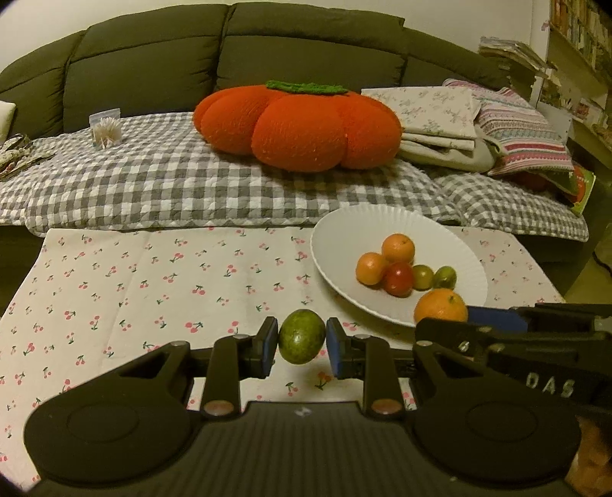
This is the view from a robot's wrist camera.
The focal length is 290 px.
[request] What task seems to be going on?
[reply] Putting fruit on a plate
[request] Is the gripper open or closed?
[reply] It is closed around a small round green object.
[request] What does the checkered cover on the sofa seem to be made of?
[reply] It seems to be made of woven fabric.
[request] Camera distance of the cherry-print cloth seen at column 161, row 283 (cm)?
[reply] 28.5 cm
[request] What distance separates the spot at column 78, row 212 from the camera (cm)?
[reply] 32.0 cm
